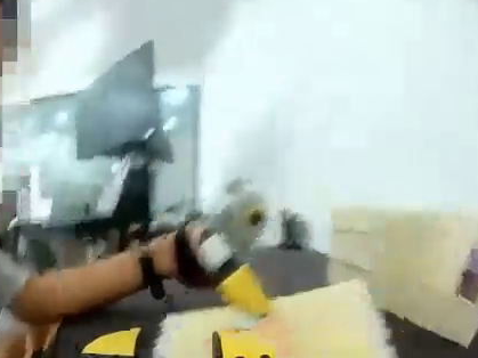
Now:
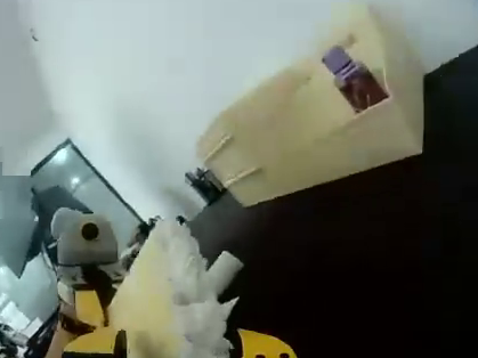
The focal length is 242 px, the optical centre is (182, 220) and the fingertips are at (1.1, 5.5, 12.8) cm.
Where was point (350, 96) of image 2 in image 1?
[465, 283]
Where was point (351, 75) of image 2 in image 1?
[475, 272]
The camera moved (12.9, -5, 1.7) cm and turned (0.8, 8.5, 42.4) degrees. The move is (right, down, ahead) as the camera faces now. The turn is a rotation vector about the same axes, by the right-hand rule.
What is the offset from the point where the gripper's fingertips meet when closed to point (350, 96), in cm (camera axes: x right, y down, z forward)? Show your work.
Match in image 1: (465, 283)
Lens distortion: too large to triangulate
Depth by eye ≈ 15.8 cm
Right of the camera ≈ 15.3 cm
Down from the camera ≈ -11.3 cm
Offset = (right, down, depth) - fingertips = (15.3, -11.3, 15.8) - (1.1, 5.5, 12.8) = (14.2, -16.8, 3.0) cm
Between the fingers? no
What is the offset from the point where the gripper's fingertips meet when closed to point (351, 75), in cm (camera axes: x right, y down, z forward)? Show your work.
Match in image 1: (475, 272)
Lens distortion: too large to triangulate
Depth by eye ≈ 14.1 cm
Right of the camera ≈ 14.6 cm
Down from the camera ≈ -12.5 cm
Offset = (right, down, depth) - fingertips = (14.6, -12.5, 14.1) - (1.1, 5.5, 12.8) = (13.5, -18.0, 1.3) cm
Between the fingers? no
